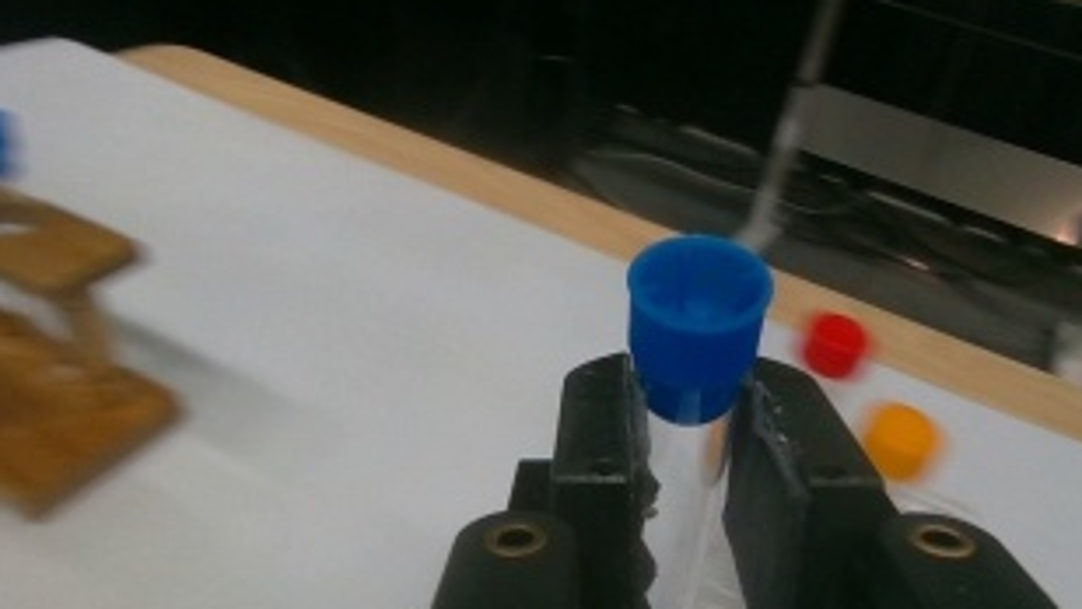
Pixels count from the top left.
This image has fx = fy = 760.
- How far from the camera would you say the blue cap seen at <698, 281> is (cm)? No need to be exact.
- 8 cm
